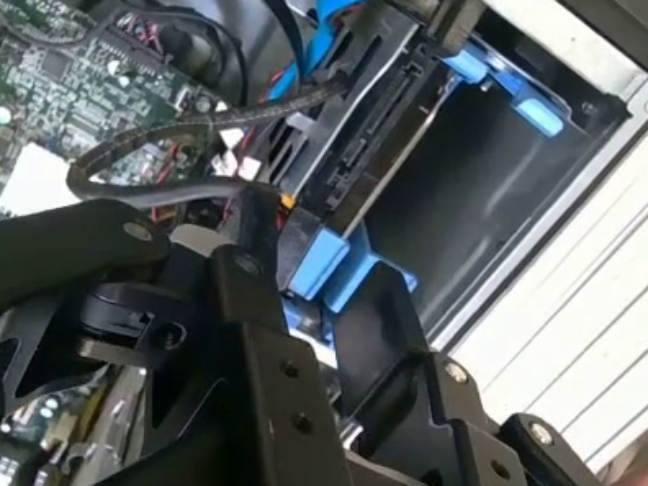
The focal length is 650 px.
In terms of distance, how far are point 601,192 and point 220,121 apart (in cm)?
27.2

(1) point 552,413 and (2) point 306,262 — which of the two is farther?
(1) point 552,413

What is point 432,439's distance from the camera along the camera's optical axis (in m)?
0.105

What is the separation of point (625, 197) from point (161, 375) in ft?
1.187

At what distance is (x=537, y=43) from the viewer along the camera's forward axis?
186 mm

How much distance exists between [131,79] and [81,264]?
25.3 centimetres

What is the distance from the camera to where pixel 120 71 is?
0.322 meters

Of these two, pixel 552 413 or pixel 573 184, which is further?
pixel 552 413

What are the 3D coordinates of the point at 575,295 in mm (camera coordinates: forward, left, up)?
(427, -163, -35)

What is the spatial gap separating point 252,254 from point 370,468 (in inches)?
1.86

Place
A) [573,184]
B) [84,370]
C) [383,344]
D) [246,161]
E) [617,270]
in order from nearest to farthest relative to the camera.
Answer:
[84,370]
[383,344]
[573,184]
[246,161]
[617,270]

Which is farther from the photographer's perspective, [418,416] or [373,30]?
[373,30]

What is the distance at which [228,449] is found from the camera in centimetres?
8.1

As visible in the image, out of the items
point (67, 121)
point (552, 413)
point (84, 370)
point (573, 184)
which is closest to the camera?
point (84, 370)

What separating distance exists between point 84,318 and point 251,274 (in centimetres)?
3.0

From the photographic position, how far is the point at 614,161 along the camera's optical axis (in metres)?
0.203

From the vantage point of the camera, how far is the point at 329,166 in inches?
8.60

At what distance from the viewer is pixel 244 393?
84 millimetres

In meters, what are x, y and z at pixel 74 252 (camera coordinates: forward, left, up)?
(0.094, 0.037, -0.001)

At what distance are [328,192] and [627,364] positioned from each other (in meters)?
0.331

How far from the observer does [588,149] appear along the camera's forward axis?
0.209m

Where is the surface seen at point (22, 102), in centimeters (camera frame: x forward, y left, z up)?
(32.5, 15.3, 7.1)

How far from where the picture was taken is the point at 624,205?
40.0 centimetres
